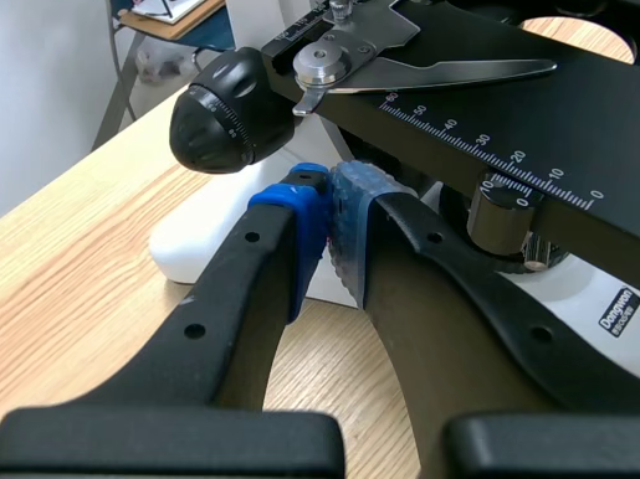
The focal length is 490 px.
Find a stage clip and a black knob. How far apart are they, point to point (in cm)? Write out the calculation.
Stage clip: at (420, 68), depth ≈ 14.6 cm
Black knob: at (231, 112), depth ≈ 21.9 cm
Gap across the image ≈ 6.5 cm
Depth gap = 21.9 − 14.6 = 7.3 cm
Distance = √(gap across the image² + depth gap²) = √(6.5² + 7.3²) = 9.8 cm
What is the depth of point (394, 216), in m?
0.100
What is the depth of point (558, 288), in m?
0.220
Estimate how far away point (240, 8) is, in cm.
21.8
